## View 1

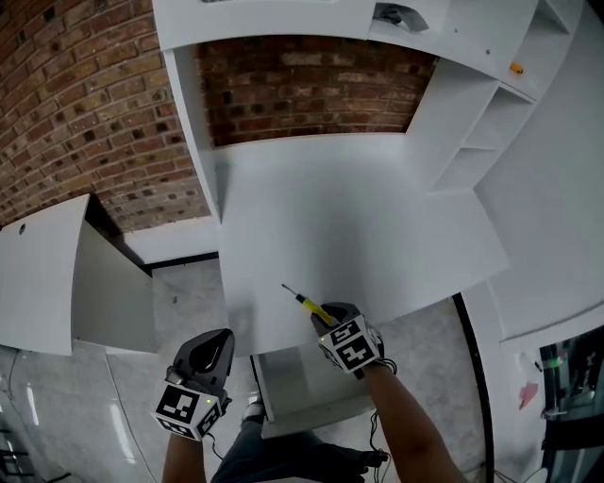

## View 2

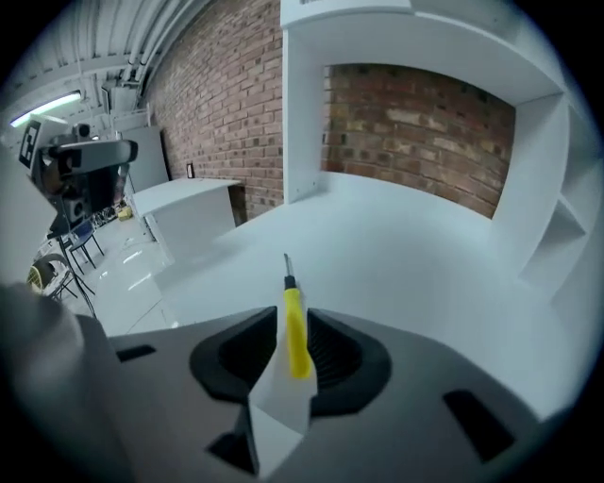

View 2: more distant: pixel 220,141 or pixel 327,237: Pixel 220,141.
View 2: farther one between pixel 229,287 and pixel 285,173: Pixel 285,173.
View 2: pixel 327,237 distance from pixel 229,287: 187 mm.
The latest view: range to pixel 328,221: 328 mm.
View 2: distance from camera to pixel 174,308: 127 mm.
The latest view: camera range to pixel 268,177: 776 mm.
